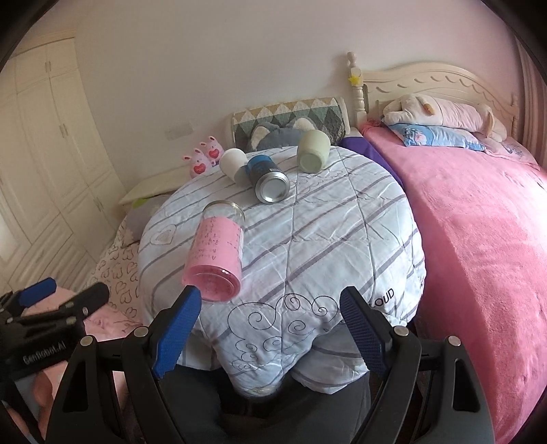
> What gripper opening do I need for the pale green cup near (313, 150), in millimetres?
~69mm
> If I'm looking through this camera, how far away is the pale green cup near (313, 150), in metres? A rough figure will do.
~0.41m
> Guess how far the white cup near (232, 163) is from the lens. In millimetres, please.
~456mm
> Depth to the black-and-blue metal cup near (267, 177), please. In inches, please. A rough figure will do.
~14in
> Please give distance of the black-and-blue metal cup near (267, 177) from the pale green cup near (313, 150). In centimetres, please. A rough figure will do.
~14cm
